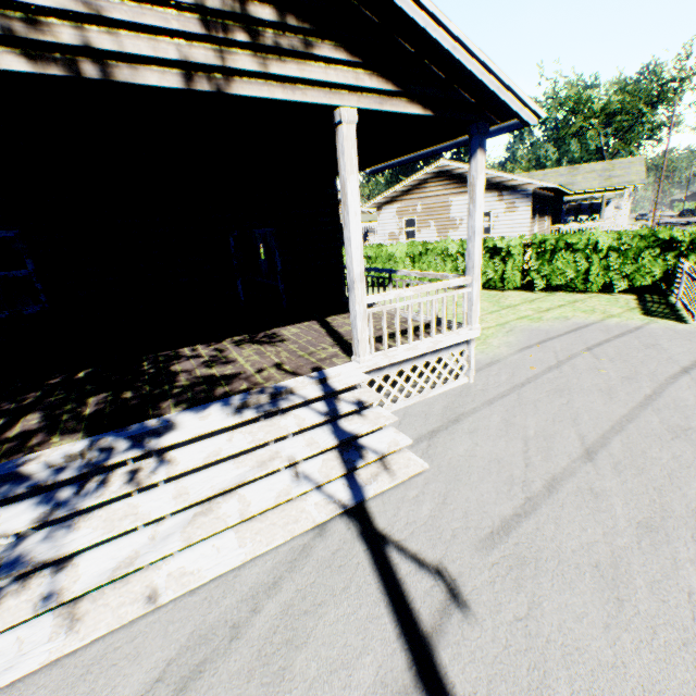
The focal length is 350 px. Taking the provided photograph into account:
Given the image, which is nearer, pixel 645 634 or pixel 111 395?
pixel 645 634

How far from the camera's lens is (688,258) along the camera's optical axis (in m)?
11.5

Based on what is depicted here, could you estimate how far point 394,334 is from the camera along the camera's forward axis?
276 inches

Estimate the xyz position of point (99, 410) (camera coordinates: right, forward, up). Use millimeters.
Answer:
(-3392, 4750, -854)

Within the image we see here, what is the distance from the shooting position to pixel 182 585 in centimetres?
309

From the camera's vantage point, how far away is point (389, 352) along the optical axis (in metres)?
5.76

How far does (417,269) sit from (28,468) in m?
15.7

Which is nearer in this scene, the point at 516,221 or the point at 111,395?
the point at 111,395

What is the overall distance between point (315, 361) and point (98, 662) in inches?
162

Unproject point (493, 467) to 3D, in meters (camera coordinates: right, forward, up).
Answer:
(1.88, 4.52, -1.55)

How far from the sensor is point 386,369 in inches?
229

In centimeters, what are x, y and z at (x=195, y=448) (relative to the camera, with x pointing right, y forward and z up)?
(-178, 406, -117)

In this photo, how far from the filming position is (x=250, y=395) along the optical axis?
463cm

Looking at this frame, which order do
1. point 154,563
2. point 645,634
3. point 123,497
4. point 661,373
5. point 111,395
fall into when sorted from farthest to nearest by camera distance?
point 661,373 → point 111,395 → point 123,497 → point 154,563 → point 645,634

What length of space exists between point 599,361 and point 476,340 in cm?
272

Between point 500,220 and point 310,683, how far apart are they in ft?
76.6

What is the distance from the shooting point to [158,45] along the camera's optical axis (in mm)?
3303

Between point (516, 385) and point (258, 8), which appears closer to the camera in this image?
point (258, 8)

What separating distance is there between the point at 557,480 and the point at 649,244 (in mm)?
12182

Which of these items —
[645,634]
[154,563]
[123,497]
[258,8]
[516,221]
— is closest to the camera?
[645,634]

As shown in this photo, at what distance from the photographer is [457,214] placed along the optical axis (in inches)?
885

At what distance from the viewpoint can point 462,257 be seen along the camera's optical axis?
1559cm

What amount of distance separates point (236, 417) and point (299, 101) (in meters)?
3.82
